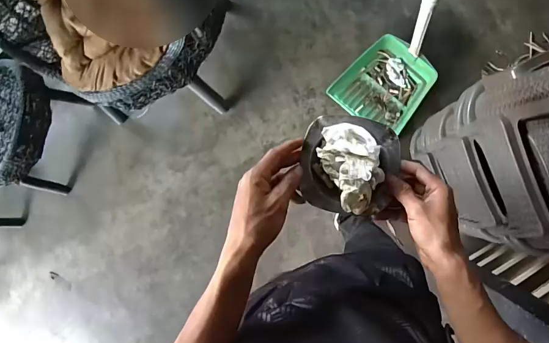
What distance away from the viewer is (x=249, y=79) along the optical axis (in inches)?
57.83

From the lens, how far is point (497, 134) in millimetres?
560

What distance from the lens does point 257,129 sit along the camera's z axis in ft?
4.563

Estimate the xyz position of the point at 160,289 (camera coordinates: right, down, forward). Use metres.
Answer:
(-0.471, 0.461, 1.427)

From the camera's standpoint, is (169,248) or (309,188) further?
(169,248)

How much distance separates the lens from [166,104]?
1.495 metres

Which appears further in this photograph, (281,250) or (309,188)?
(281,250)

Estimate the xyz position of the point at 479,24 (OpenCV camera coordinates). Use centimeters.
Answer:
(78.3, -61.7, 126.3)

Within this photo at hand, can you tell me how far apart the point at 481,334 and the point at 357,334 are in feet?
0.456

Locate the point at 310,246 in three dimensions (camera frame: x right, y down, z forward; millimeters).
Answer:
(128, 271, 1346)

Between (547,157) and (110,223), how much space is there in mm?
1559

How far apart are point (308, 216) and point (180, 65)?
67.9 centimetres

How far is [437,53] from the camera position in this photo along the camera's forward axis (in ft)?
4.037

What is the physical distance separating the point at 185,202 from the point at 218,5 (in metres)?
0.762

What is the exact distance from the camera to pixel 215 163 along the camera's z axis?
1.341 metres

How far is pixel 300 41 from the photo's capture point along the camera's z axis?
142.0 centimetres

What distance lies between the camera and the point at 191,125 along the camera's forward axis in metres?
1.573

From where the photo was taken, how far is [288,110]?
1.387 m

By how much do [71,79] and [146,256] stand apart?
0.765 metres

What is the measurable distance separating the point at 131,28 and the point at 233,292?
0.879 m
